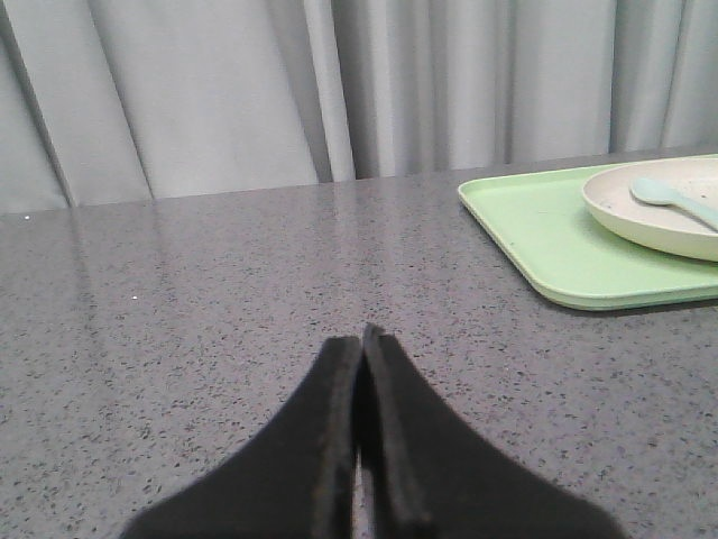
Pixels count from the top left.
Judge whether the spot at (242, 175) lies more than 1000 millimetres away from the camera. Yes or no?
No.
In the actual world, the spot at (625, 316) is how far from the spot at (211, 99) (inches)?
Roughly 18.5 inches in a straight line.
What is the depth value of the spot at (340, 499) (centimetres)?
It's roughly 6.7 centimetres from the lens.
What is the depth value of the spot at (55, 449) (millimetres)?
I'd estimate 247 millimetres.
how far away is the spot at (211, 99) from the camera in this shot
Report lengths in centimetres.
It's roughly 60.1 centimetres from the lens.
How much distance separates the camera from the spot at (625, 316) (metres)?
0.307 metres or so.
